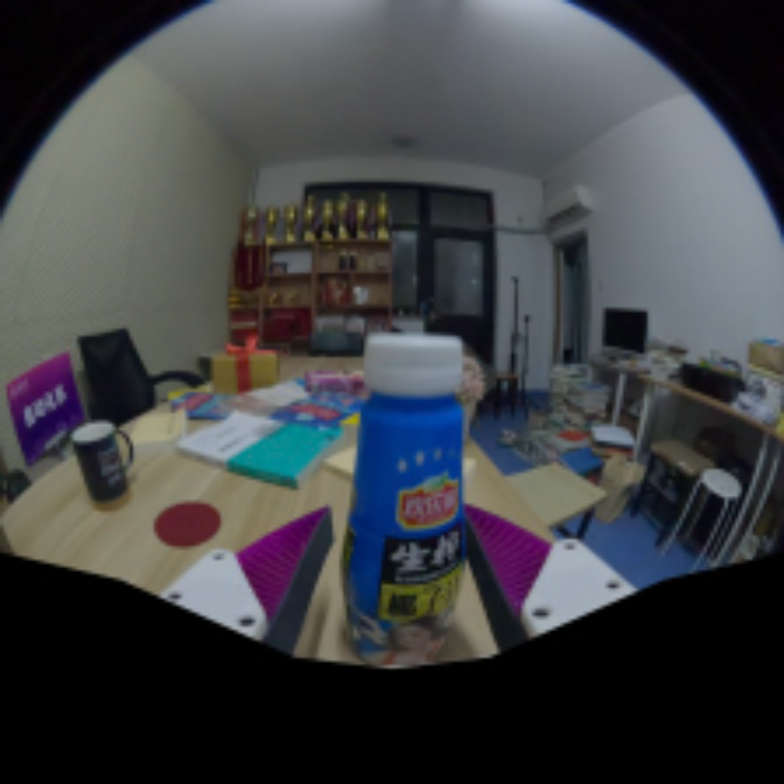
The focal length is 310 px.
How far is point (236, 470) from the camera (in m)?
0.397
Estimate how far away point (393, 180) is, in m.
3.040
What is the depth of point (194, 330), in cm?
233.4
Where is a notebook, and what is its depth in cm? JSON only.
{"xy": [288, 456], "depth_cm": 42.8}
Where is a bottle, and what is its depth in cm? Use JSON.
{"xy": [404, 544], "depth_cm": 10.1}
